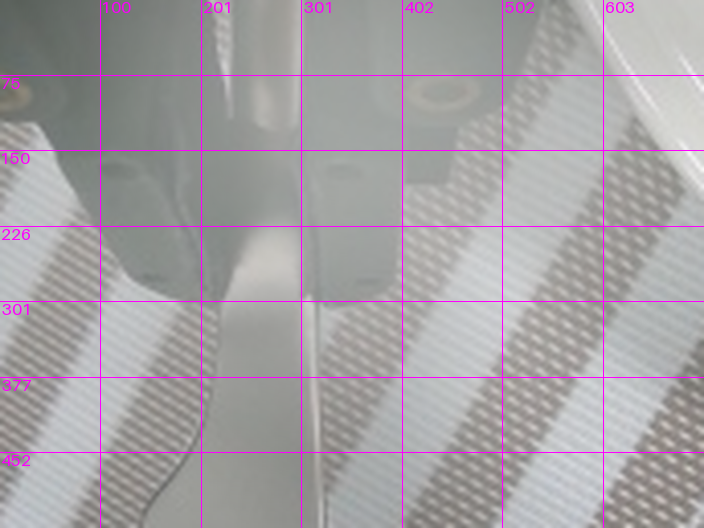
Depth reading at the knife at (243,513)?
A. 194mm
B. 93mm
B. 93mm

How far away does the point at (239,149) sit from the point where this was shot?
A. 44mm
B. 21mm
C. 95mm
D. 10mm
C. 95mm

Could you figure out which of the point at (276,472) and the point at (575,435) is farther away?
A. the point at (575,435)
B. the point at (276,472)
A. the point at (575,435)

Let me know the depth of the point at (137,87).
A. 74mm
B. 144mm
A. 74mm

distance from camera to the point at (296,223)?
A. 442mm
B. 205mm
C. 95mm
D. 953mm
C. 95mm

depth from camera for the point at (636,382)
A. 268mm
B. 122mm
B. 122mm

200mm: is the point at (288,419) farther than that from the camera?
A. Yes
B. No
B. No

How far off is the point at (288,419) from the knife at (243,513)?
11mm

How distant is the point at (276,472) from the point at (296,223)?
26mm

